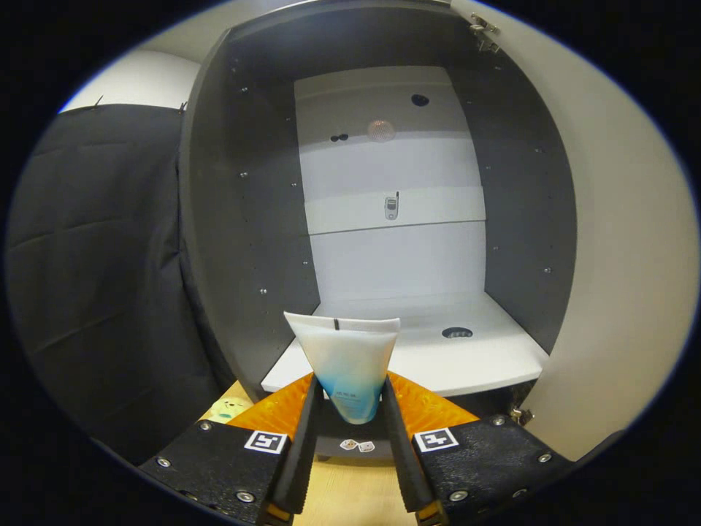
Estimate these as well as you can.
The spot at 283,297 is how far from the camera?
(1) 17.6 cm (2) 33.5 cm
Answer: 2
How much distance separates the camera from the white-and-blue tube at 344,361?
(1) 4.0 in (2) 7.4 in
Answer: 1
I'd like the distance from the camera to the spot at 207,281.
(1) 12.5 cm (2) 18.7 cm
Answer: 2
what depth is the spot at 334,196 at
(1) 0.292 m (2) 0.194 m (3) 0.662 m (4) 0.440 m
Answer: 4
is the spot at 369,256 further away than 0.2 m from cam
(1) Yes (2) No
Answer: 1
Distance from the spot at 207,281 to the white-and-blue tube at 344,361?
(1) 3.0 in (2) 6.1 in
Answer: 2
